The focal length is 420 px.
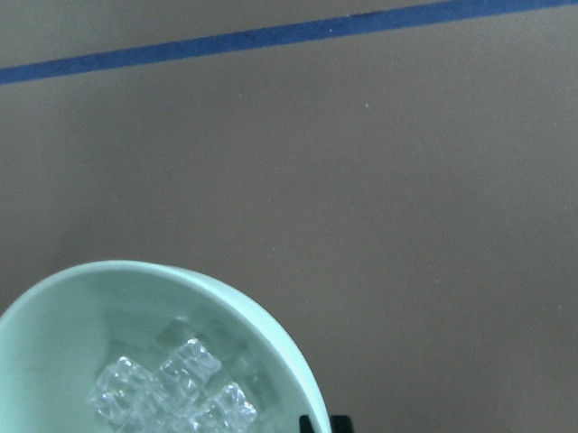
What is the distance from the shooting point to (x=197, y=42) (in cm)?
22.1

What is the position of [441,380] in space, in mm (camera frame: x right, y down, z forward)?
(65, 72, 181)

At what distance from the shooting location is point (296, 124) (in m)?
0.205

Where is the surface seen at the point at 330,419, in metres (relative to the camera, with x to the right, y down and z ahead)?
(0.018, 0.091, 0.187)

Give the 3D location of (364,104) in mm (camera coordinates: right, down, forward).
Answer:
(35, -53, 198)

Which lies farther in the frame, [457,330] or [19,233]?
[19,233]

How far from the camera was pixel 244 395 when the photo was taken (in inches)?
7.27

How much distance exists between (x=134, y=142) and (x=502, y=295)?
19.6 cm

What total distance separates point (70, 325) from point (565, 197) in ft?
0.721

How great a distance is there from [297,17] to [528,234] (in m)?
0.149

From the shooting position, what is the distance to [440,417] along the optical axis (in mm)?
179

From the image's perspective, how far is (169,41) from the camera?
0.226 meters

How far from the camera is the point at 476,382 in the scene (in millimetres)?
177

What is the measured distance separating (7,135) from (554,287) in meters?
0.297

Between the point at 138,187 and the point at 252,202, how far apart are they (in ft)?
0.212

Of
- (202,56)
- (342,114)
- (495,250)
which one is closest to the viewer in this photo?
(495,250)

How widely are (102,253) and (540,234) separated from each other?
0.213 meters

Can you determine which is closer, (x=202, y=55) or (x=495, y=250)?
(x=495, y=250)

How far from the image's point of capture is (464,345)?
17.9 centimetres

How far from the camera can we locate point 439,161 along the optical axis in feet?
0.616

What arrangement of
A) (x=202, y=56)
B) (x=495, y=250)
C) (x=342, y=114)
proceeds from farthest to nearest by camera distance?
(x=202, y=56) → (x=342, y=114) → (x=495, y=250)

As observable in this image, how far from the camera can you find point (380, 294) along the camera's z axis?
189 millimetres
